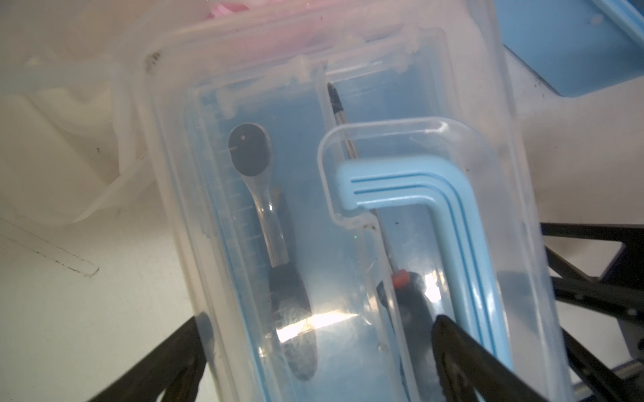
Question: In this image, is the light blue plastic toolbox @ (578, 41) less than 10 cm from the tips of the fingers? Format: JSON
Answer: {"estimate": false}

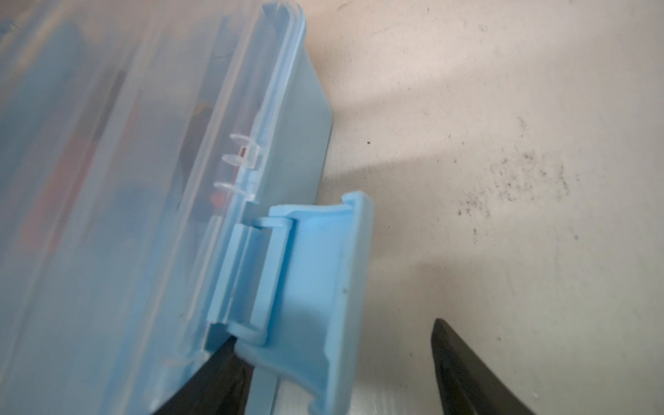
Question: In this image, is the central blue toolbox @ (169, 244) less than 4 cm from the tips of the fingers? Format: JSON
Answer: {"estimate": false}

